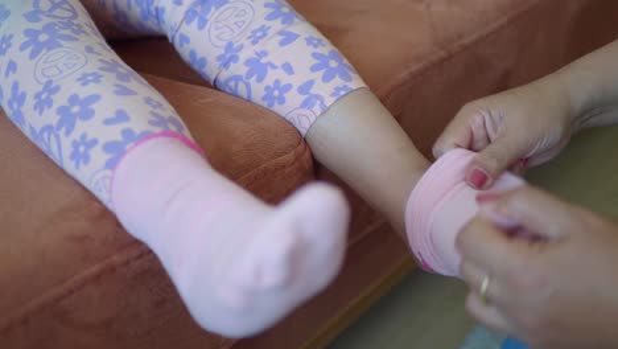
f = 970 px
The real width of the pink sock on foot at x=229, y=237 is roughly 9 cm.
